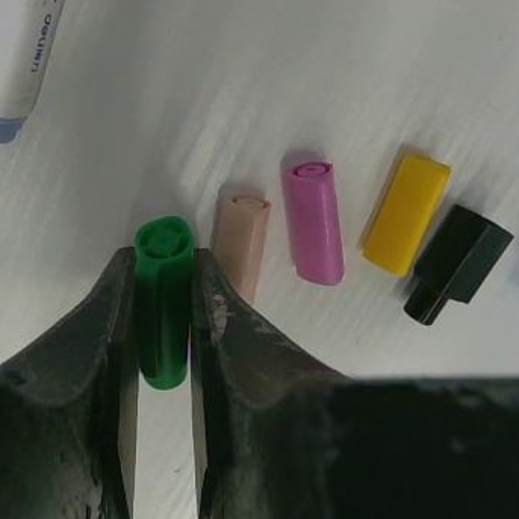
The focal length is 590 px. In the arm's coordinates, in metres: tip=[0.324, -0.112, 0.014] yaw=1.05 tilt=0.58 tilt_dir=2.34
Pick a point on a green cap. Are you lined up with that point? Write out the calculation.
Green cap: at (167, 239)
Spot straight below the gripper: (164, 261)
Offset right in the picture ~ -0.001 m
Offset up in the picture ~ 0.012 m
Picture right, in the arm's axes = (cos(yaw), sin(yaw)) = (cos(1.05), sin(1.05)) = (0.498, 0.867)
Picture up, in the arm's axes = (-sin(yaw), cos(yaw)) = (-0.867, 0.498)
Move = offset right * picture right + offset up * picture up = -0.001 * (0.498, 0.867) + 0.012 * (-0.867, 0.498) = (-0.011, 0.005) m
New position = tip + move = (0.324, -0.112) + (-0.011, 0.005) = (0.313, -0.107) m
Length of the move = sqrt((-0.011)**2 + 0.005**2) = 0.012 m
Lined up (within 0.02 m)? 0.012 < 0.02, so yes
